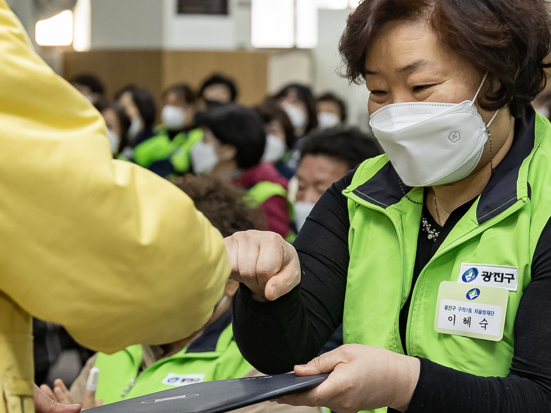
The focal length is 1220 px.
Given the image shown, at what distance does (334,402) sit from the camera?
1264mm

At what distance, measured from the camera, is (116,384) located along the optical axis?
2.36 m

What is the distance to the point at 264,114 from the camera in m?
6.65

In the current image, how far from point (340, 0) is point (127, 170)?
11585mm

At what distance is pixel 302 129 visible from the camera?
7.65 metres

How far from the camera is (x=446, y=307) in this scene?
143 centimetres

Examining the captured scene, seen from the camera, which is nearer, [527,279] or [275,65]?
[527,279]

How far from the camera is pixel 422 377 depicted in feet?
4.24

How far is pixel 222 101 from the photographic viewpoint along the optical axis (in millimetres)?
7822

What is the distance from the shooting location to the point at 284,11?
12.0 m

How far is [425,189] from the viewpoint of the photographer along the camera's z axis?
159 cm

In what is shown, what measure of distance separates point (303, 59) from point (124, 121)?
16.0 ft

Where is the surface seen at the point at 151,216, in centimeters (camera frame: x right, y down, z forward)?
(-11, 1, 108)

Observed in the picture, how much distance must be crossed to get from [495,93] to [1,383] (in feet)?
2.26

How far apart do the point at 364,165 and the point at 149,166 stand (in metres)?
4.57

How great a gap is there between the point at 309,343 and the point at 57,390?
1.40 feet

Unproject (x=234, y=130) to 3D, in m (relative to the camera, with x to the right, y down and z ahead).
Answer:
(-0.17, -0.31, 5.01)

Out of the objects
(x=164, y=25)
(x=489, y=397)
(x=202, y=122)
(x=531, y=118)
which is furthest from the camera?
(x=164, y=25)

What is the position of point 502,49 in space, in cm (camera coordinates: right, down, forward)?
(27, -19, 145)

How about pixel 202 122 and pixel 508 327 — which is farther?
pixel 202 122

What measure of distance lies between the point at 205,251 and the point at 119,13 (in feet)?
31.0

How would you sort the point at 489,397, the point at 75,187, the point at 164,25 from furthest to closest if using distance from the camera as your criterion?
the point at 164,25, the point at 489,397, the point at 75,187

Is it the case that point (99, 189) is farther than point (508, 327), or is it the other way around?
point (508, 327)
